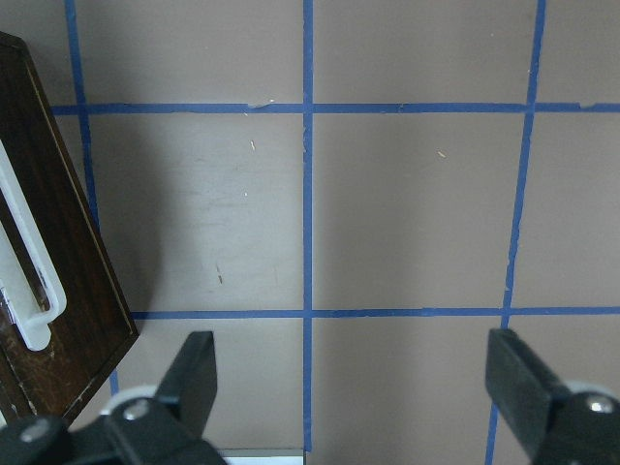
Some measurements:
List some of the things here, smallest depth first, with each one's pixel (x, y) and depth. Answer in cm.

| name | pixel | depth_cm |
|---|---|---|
| white plastic handle | [32, 322] | 35.7 |
| dark brown wooden box | [96, 328] | 45.6 |

